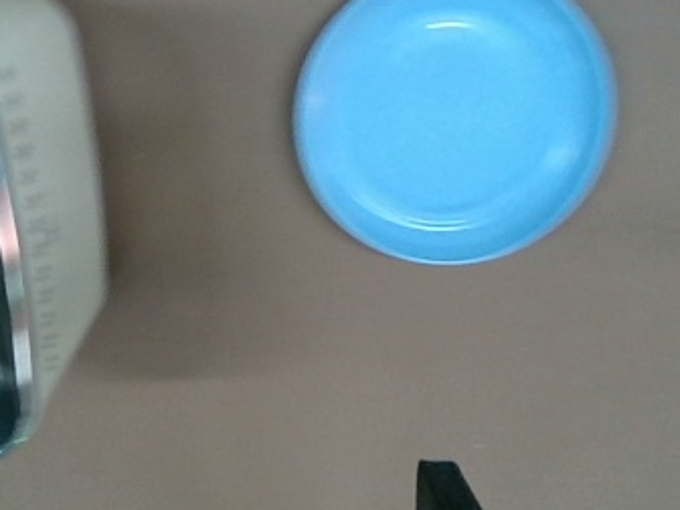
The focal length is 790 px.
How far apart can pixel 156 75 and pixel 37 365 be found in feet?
0.701

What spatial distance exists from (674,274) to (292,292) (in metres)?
0.268

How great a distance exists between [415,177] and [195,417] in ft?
0.812

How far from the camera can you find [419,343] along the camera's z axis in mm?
591

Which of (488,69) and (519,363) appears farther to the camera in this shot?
(519,363)

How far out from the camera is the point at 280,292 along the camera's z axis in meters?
0.571

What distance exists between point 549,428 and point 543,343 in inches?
2.76

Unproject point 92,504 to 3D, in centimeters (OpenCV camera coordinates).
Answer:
(-19.8, 20.0, 62.5)

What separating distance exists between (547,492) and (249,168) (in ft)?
1.114

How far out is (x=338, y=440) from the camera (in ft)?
2.018

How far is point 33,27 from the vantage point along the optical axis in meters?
0.418

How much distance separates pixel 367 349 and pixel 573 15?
0.880 feet

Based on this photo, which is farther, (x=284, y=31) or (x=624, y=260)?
(x=624, y=260)

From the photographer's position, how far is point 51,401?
1.939 feet

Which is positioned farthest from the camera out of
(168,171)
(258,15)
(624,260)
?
(624,260)

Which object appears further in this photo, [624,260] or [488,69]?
[624,260]

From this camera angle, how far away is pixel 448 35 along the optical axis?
1.665 ft

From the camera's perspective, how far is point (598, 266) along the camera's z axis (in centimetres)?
57.8

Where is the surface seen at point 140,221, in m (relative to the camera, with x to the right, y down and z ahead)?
(-0.142, -0.023, 0.546)

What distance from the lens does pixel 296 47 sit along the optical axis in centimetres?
51.1

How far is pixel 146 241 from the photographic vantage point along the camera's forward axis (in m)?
0.551

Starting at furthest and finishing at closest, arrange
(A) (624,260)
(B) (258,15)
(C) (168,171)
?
1. (A) (624,260)
2. (C) (168,171)
3. (B) (258,15)

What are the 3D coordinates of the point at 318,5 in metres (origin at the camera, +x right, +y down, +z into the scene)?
(-0.014, -0.163, 0.503)
